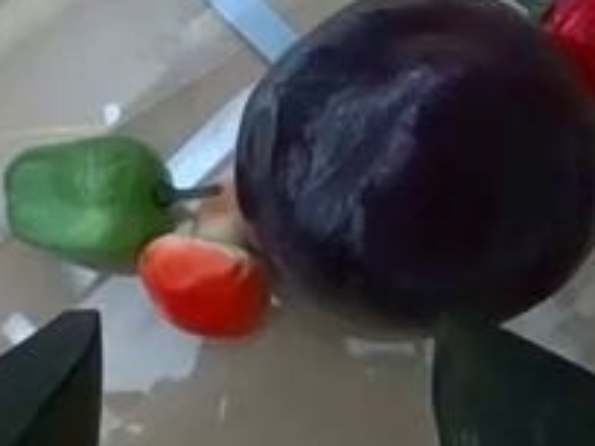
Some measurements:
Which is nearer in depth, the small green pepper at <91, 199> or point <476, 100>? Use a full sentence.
Measured from the camera, the closer of the small green pepper at <91, 199> and point <476, 100> is point <476, 100>.
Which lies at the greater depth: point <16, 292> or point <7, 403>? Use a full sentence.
Of point <16, 292> and point <7, 403>, the one sitting further away is point <16, 292>.
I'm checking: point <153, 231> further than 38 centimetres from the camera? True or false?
False
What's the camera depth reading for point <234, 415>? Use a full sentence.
Point <234, 415> is at a depth of 20.9 centimetres.
